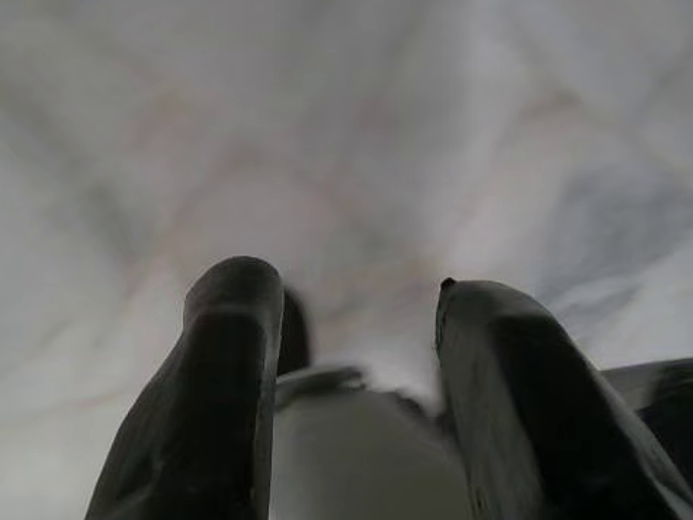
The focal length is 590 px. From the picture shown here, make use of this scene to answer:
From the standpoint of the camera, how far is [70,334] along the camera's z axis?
23.52 inches

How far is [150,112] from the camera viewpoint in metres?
0.602

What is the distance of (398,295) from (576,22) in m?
0.477

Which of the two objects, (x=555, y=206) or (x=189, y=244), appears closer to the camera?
(x=189, y=244)

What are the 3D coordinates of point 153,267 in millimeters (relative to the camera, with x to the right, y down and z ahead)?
(-202, 9, 607)

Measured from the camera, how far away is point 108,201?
0.595 metres

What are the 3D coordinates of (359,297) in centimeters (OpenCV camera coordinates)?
(1.3, 4.0, 64.8)

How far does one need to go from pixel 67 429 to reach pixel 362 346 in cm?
32.2

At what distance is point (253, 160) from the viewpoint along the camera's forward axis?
24.38 inches

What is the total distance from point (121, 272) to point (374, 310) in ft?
0.891

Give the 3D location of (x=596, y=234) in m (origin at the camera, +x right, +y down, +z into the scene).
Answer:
(0.290, -0.030, 0.707)

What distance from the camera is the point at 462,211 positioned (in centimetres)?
66.6

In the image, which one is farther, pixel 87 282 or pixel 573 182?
pixel 573 182

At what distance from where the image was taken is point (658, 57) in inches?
32.94

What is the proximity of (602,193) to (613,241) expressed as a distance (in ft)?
0.193

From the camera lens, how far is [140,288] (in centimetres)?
60.6

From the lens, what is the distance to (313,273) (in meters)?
0.637

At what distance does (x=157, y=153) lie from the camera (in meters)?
0.602

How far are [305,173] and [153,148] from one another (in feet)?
0.533

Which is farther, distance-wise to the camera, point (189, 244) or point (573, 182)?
point (573, 182)

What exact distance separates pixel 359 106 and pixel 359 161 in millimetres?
63
